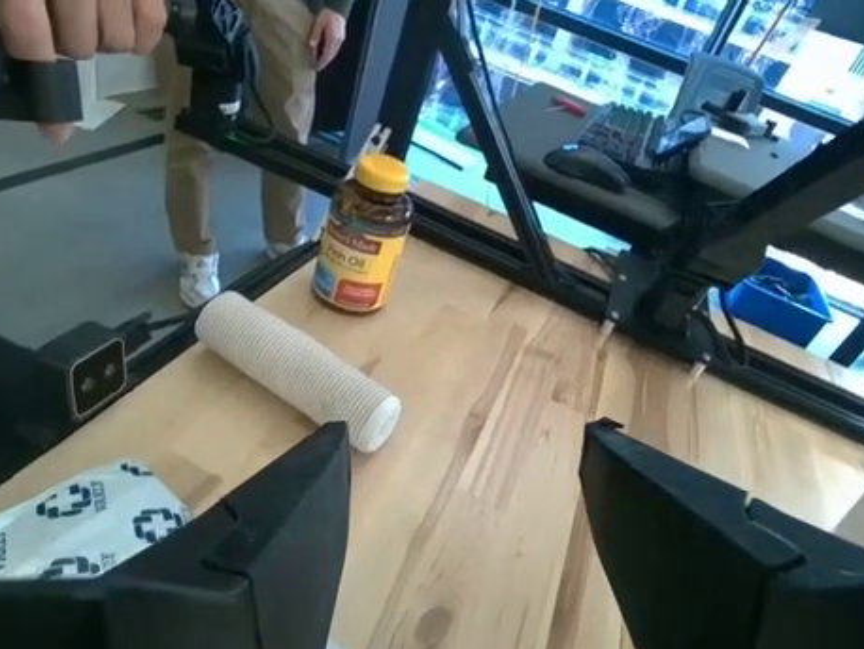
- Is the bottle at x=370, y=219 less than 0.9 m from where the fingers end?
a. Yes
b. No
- a
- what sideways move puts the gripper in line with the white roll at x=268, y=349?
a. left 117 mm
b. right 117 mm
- a
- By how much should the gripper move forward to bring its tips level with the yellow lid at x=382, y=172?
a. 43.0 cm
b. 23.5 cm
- a
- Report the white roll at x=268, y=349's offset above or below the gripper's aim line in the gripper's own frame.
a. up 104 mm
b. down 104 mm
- b
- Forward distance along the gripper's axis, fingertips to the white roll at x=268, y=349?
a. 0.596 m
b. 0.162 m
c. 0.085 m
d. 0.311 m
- d
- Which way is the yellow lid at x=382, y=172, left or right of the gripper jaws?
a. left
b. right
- a
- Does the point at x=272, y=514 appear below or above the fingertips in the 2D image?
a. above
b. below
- b
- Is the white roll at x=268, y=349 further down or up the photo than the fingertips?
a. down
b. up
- b
